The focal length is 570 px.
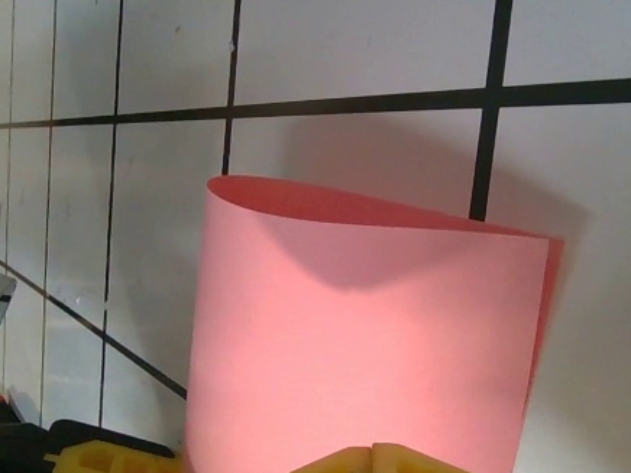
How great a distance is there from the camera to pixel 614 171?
0.302ft

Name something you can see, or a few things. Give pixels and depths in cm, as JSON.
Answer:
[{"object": "paper", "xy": [359, 347], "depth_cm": 10.3}]

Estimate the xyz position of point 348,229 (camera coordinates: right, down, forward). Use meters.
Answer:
(0.006, -0.001, 0.099)

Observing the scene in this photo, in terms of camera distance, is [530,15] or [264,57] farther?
[264,57]

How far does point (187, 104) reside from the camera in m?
0.211

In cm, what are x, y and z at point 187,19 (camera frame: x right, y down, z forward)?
(-4.5, -7.7, 21.2)

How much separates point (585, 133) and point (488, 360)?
1.71 inches

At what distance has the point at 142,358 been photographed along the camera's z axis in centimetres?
23.9

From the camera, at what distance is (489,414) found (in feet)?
0.337

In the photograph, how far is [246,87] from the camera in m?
0.180

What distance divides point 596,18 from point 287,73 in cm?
8.9

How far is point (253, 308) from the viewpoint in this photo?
0.377 ft

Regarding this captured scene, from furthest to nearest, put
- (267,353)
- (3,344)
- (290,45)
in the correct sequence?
(3,344)
(290,45)
(267,353)

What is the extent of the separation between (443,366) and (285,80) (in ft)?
0.321

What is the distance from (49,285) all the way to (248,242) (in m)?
0.271

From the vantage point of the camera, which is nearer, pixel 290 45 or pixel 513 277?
pixel 513 277

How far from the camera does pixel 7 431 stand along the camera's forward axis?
17.6 centimetres

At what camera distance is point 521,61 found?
0.348ft
